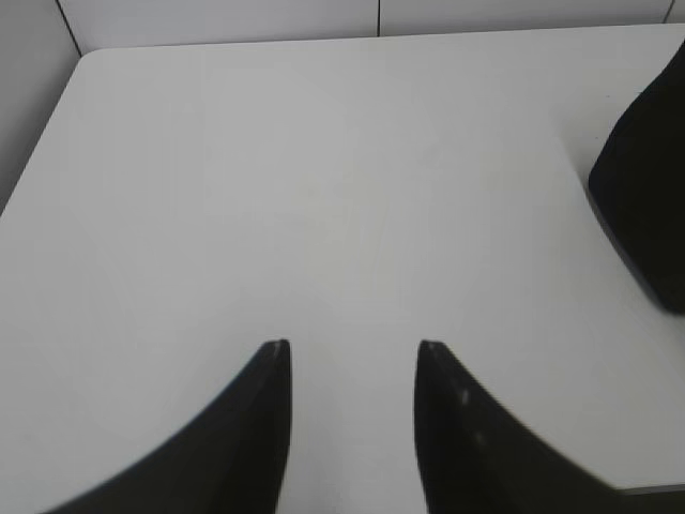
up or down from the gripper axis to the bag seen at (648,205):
Down.
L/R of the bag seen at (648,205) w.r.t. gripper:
Right.
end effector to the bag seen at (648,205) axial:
24.5 cm.
